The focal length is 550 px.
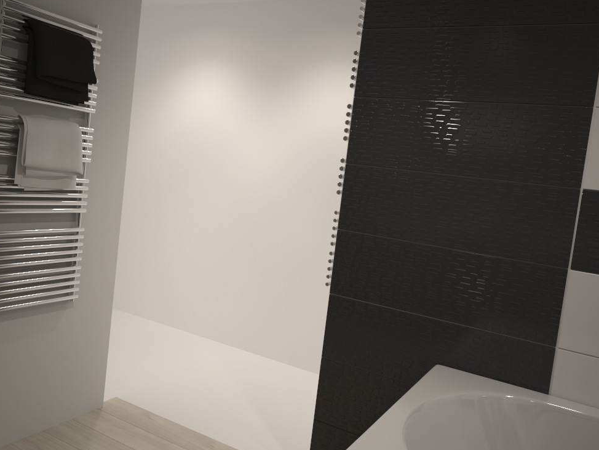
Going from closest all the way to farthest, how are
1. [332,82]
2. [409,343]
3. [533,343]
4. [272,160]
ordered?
[533,343], [409,343], [332,82], [272,160]

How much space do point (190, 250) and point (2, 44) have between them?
2.34 metres

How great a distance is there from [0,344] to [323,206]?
81.5 inches

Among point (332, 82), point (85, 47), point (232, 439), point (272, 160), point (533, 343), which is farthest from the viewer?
point (272, 160)

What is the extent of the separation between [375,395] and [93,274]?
147cm

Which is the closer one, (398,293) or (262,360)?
(398,293)

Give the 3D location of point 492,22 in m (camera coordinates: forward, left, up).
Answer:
(1.99, -0.71, 0.75)

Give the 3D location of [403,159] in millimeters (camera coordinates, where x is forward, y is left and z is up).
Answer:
(2174, -417, 263)

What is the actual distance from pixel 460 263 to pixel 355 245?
435 millimetres

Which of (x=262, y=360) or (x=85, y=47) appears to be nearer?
(x=85, y=47)

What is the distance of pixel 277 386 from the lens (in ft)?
11.3

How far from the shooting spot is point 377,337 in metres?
2.25

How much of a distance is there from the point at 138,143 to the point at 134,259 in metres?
0.97

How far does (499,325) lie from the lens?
2.02 m

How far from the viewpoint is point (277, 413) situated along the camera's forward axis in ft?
10.1

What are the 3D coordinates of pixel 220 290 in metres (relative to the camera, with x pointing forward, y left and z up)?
(4.12, 0.60, -0.49)

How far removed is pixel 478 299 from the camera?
6.73ft

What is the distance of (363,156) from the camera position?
7.41 feet

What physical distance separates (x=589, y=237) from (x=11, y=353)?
2354 mm

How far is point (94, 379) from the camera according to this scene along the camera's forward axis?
2.82m

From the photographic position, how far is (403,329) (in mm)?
2197

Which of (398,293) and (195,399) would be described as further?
(195,399)

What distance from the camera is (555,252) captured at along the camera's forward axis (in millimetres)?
1919
